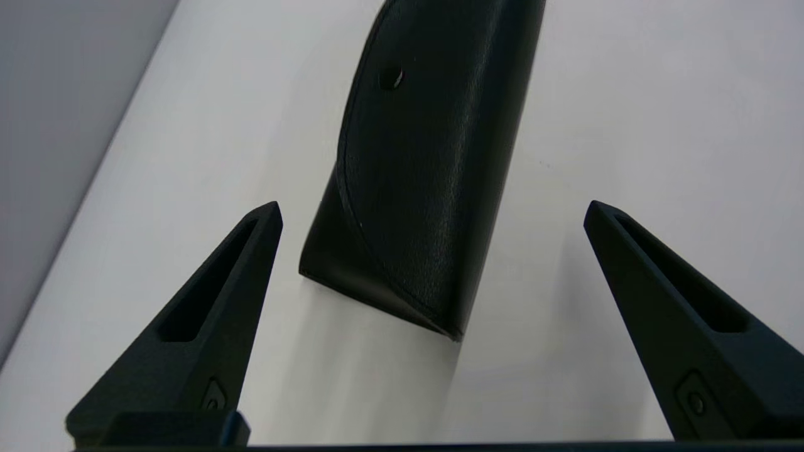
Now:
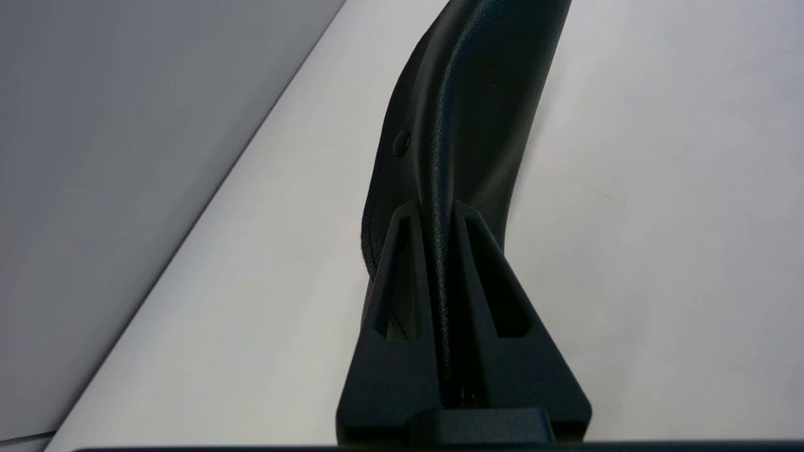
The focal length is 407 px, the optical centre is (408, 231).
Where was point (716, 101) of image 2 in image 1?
[670, 26]
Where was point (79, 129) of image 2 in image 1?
out of view
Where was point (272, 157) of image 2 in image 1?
[131, 181]
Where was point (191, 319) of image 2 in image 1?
[53, 406]
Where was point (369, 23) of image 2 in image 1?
out of view
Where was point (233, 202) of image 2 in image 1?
[91, 246]
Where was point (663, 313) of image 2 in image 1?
hidden
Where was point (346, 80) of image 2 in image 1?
[211, 68]
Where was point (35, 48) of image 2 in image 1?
out of view
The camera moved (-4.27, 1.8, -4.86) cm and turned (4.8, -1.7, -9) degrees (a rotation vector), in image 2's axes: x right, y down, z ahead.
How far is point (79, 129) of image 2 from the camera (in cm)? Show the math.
In image 1: out of view, so can't triangulate
Depth ≈ 16.2 cm
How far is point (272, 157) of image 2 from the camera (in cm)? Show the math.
In image 1: (131, 181)
Lens distortion: small
Without the rotation = (131, 181) rotated by (-4.8, 1.7, 9) degrees = (159, 175)
Shift in x = 159 − 272 = -113 px
Pixels from centre = 159 − 408 = -249 px
Depth = (focal length × move right − pixels from centre × move ahead) ÷ shift = (407 × (-4.27) − (-249) × (-4.86)) ÷ (-113) = (-1737.89 − 1210.14) ÷ (-113) = -2948.03 ÷ (-113) = 26.1 cm
